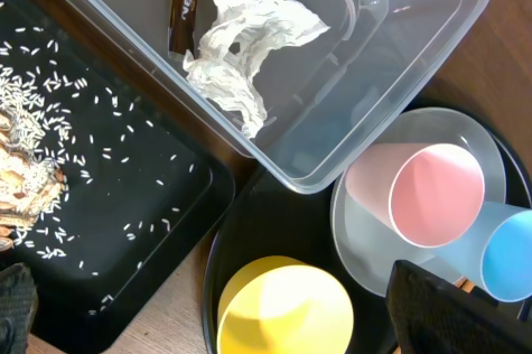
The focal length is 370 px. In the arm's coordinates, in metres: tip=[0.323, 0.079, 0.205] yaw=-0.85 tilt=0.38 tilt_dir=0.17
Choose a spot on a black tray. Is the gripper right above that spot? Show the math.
Black tray: pixel (122, 198)
Going straight down, the gripper lands at: (161, 160)
Error right in the image ≈ -0.032 m
Error up in the image ≈ -0.032 m
Image right, in the arm's axes = (cos(yaw), sin(yaw)) = (cos(-0.85), sin(-0.85)) = (0.660, -0.751)
Image up, in the arm's axes = (-sin(yaw), cos(yaw)) = (0.751, 0.660)
Move = error right × image right + error up × image up = -0.032 × (0.660, -0.751) + (-0.032) × (0.751, 0.660) = (-0.045, 0.003) m
Goal = tip + move = (0.323, 0.079) + (-0.045, 0.003) = (0.278, 0.082) m
Length of the move = √((-0.045)² + 0.003²) = 0.045 m
Lined up (within 0.02 m)? 0.045 ≥ 0.02, so no
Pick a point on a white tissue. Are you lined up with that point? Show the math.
White tissue: pixel (267, 22)
Going straight down, the gripper lands at: (161, 160)
Error right in the image ≈ 0.083 m
Error up in the image ≈ 0.112 m
Image right, in the arm's axes = (cos(yaw), sin(yaw)) = (cos(-0.85), sin(-0.85)) = (0.660, -0.751)
Image up, in the arm's axes = (-sin(yaw), cos(yaw)) = (0.751, 0.660)
Move = error right × image right + error up × image up = 0.083 × (0.660, -0.751) + 0.112 × (0.751, 0.660) = (0.139, 0.012) m
Goal = tip + move = (0.323, 0.079) + (0.139, 0.012) = (0.462, 0.091) m
Length of the move = √(0.139² + 0.012²) = 0.140 m
Lined up (within 0.02 m)? 0.140 ≥ 0.02, so no
